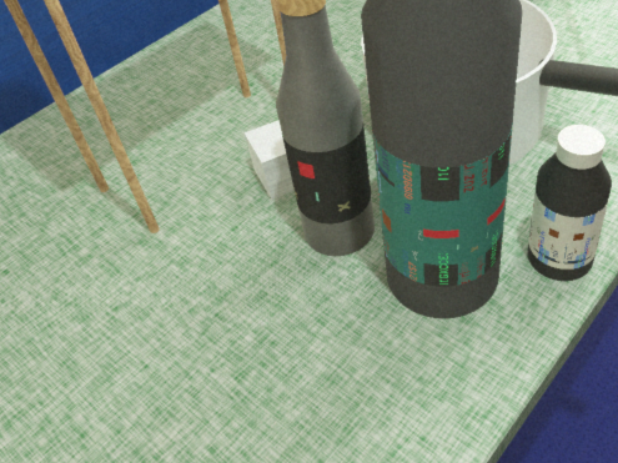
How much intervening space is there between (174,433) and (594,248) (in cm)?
32.5

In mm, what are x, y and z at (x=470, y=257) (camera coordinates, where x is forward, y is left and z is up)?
(457, -108, -18)

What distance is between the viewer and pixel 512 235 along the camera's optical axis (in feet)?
1.800

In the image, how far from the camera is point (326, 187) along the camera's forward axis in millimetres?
502

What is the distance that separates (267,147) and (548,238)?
0.247 m

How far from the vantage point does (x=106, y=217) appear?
62.9 centimetres

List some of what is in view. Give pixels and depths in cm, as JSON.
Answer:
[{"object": "bottle", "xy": [569, 206], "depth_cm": 45.2}]

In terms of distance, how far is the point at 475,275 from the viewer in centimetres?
47.3

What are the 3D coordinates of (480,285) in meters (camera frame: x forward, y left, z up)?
(0.486, -0.122, -0.038)

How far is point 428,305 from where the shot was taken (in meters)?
0.498

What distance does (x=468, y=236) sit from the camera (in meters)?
0.439

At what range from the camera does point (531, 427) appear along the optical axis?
1294 millimetres

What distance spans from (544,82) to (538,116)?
1.83 inches

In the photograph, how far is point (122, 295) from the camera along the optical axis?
56.7 cm

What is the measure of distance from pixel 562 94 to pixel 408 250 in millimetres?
305
